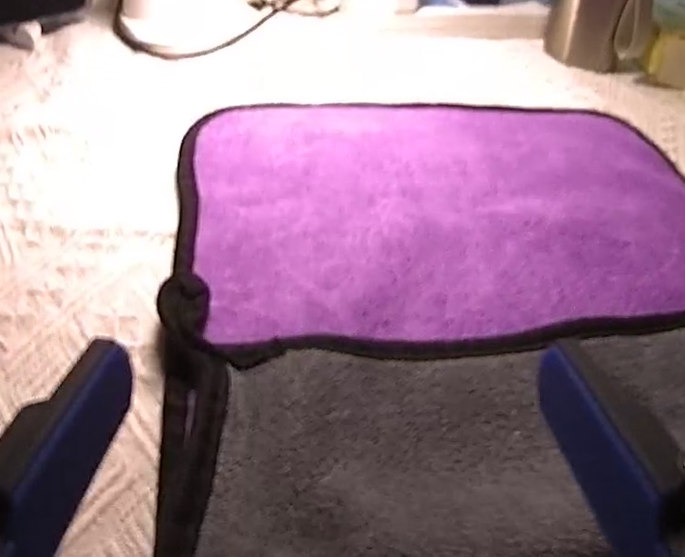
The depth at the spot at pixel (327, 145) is 292 mm.
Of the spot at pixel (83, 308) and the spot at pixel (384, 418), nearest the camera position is the spot at pixel (384, 418).
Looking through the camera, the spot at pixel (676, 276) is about 242 mm away.
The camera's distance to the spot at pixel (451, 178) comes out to 281 mm.
